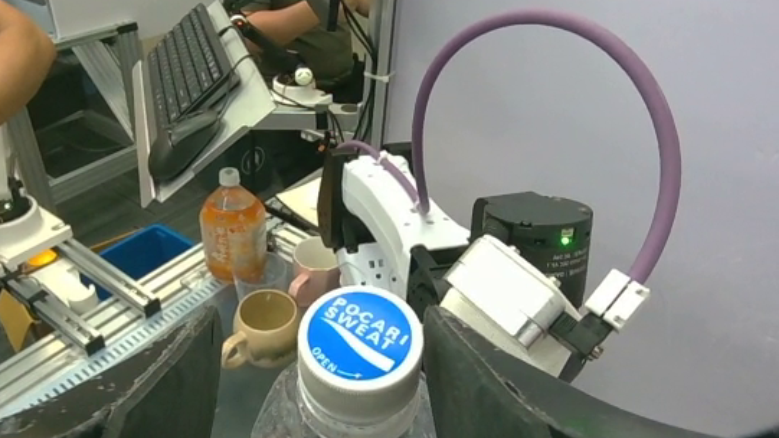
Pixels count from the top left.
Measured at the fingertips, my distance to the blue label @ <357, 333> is 21mm.
